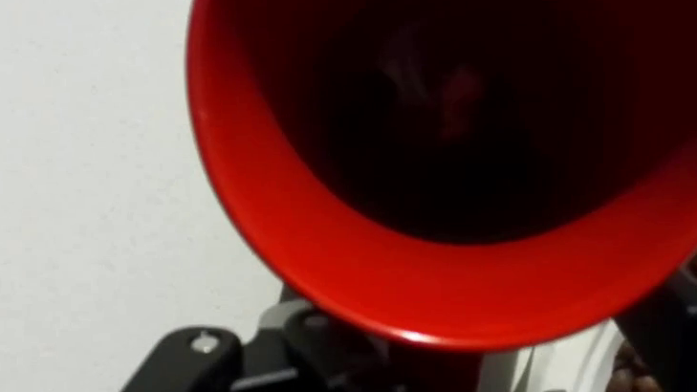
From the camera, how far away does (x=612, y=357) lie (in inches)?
8.52

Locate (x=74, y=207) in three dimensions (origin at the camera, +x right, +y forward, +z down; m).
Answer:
(-0.092, 0.237, 0.004)

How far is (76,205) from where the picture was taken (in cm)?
23.7

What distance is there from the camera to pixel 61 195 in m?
0.237

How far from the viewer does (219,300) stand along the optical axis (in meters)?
0.236

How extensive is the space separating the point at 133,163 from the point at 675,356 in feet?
0.567

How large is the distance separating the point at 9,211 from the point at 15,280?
0.024 meters

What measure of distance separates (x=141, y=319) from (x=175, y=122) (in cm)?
6.8

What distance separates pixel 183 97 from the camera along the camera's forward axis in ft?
0.751

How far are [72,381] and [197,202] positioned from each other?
0.078 m

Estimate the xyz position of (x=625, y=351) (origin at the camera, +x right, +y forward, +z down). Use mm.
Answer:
(86, 217, 48)

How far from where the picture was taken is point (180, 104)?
0.752ft

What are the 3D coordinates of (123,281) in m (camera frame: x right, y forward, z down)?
(-0.076, 0.238, 0.029)

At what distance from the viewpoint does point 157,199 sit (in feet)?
0.766

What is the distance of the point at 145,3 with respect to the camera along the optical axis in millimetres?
226

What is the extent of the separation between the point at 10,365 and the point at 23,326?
0.015 metres

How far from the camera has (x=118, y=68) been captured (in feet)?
0.753
